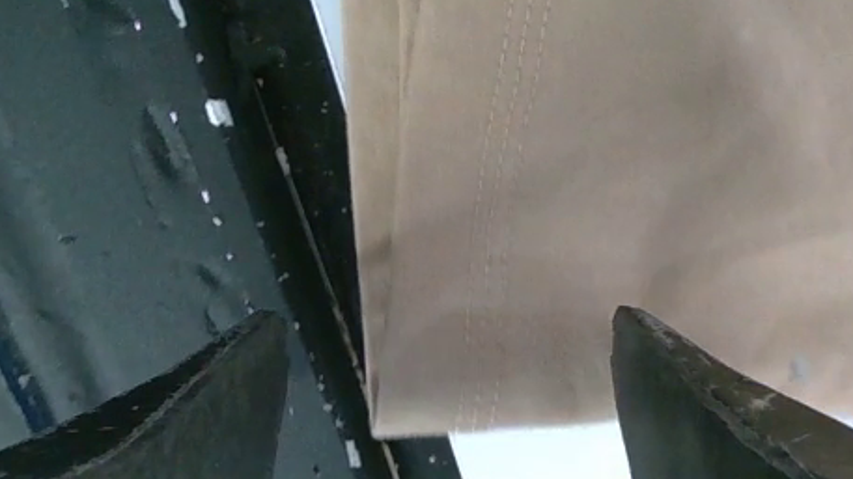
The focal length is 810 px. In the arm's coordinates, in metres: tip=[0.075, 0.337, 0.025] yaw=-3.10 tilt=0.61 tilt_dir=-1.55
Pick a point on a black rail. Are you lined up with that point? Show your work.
Black rail: at (120, 122)
Spot straight below the gripper: (447, 305)
Offset right in the picture ≈ -0.059 m
Offset up in the picture ≈ 0.038 m
Picture right, in the arm's axes = (cos(yaw), sin(yaw)) = (cos(-3.10), sin(-3.10)) = (-0.999, -0.042)
Picture up, in the arm's axes = (-sin(yaw), cos(yaw)) = (0.042, -0.999)
Move = offset right × picture right + offset up × picture up = -0.059 × (-0.999, -0.042) + 0.038 × (0.042, -0.999) = (0.061, -0.035) m
New position = tip + move = (0.075, 0.337) + (0.061, -0.035) = (0.136, 0.302) m
Length of the move = √(0.061² + (-0.035)²) = 0.070 m
Lined up (within 0.02 m)? 0.070 ≥ 0.02, so no
